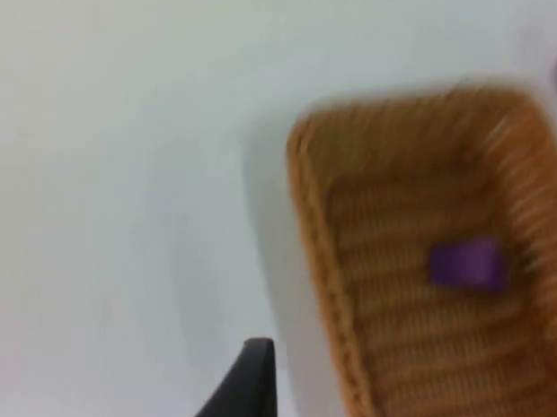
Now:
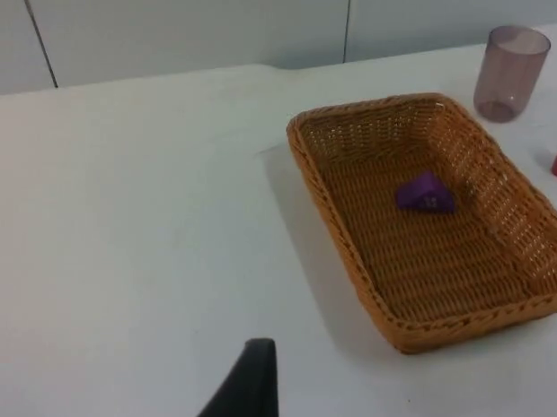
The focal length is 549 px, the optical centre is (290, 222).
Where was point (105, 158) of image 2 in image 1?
[0, 136]
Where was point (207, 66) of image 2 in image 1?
out of view
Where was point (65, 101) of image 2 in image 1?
out of view
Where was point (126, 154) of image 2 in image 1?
[32, 131]
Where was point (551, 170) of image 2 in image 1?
out of view
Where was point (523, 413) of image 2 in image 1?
out of view
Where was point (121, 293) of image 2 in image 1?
[30, 412]
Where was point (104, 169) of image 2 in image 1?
out of view
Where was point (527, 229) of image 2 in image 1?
out of view
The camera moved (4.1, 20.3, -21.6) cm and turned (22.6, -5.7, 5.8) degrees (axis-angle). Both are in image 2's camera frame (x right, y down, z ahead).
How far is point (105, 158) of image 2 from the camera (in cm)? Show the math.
Same point in image 1: (0, 136)
Lens distortion: small
With the camera's turn undone = (0, 136) rotated by (-22.6, 5.7, -5.8) degrees = (64, 382)
Parallax in y = 382 - 158 = 224 px
Pixels from centre = 382 - 222 = 160 px
Depth = (focal length · move down - pixels from centre · move ahead) / parallax = (549 · 20.3 - 160 · (-21.6)) / 224 = (11144.7 - (-3456)) / 224 = 14600.7 / 224 = 65.2 cm
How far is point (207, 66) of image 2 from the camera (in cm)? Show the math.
Same point in image 1: out of view, so can't triangulate
Estimated depth ≈ 80.0 cm
